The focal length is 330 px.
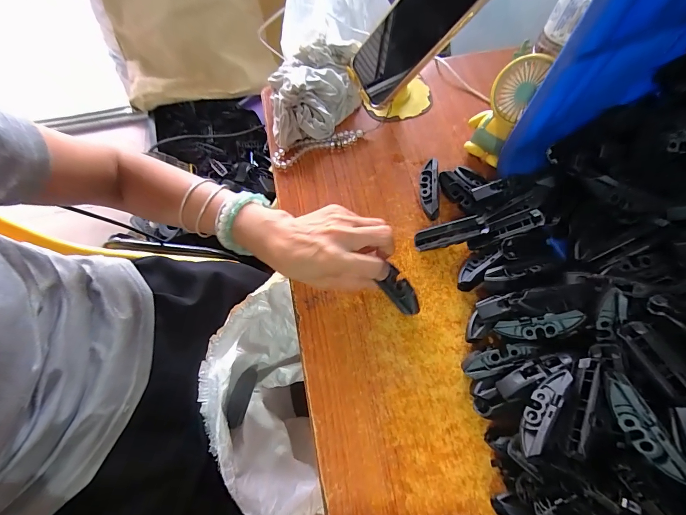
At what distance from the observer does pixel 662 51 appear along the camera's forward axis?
28.6 centimetres

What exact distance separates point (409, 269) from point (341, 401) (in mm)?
146

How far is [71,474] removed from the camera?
0.977 ft

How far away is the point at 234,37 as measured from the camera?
0.803 m

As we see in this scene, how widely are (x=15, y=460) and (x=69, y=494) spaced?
0.217ft

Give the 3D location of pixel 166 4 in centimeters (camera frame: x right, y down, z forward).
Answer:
(-42.1, -60.3, 79.1)

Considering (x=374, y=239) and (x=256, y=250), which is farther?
(x=256, y=250)

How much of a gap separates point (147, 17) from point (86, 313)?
2.705ft

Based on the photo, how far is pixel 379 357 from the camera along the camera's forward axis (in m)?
0.313

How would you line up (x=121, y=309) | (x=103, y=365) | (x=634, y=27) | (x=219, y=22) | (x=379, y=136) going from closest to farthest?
(x=634, y=27) → (x=103, y=365) → (x=121, y=309) → (x=379, y=136) → (x=219, y=22)

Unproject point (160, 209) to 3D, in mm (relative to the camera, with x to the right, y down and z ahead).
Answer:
(-191, -50, 348)

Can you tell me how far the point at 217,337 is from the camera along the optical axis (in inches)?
16.42

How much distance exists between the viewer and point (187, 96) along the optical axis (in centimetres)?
81.4

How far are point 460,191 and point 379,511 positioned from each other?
307 millimetres

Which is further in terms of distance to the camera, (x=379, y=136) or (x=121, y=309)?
(x=379, y=136)

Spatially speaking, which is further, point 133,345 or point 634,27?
point 133,345

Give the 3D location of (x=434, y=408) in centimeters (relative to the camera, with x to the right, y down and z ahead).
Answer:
(8.2, 13.5, 29.6)

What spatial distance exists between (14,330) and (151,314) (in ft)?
0.559

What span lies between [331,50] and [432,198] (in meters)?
0.234

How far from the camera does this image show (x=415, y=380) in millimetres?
305

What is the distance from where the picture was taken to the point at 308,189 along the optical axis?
38.9 cm

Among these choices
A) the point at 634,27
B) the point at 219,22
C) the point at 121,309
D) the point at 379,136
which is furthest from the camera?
the point at 219,22

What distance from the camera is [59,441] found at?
293 millimetres
